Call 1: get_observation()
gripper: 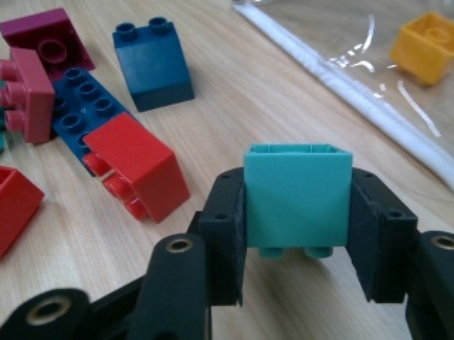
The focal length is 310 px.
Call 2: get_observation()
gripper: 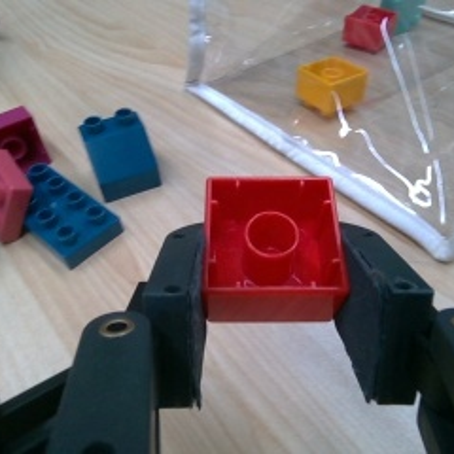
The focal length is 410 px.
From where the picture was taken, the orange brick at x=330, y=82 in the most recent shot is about 24.9 centimeters away.
